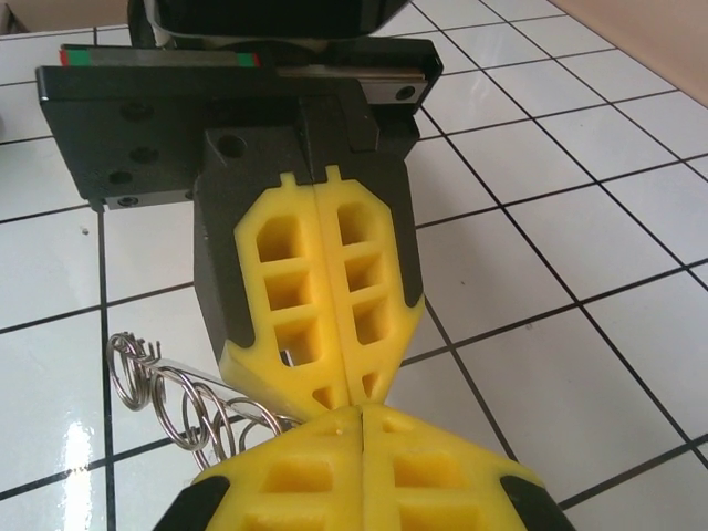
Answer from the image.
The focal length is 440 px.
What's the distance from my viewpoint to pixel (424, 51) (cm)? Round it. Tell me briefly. Depth: 13 cm.
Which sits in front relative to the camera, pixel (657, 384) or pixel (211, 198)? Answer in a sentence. That would be pixel (211, 198).
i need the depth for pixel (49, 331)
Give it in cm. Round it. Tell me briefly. 27 cm, roughly.
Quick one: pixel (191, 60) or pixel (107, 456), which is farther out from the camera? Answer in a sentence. It would be pixel (107, 456).
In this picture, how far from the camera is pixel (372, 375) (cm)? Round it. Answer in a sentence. The depth is 11 cm.
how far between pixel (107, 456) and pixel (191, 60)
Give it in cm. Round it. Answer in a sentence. That's roughly 21 cm.
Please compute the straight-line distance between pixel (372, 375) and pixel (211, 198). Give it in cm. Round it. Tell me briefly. Best guess: 6 cm.
